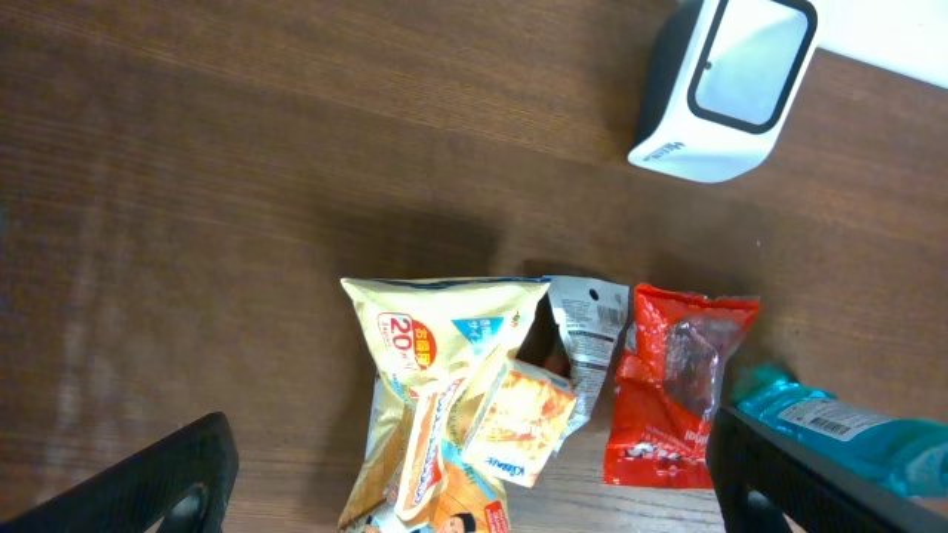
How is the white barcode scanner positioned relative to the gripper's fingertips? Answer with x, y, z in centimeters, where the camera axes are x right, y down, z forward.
[17.1, -17.6, 22.0]

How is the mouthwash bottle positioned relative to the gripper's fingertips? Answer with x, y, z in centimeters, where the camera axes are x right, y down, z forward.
[25.3, 7.7, 19.3]

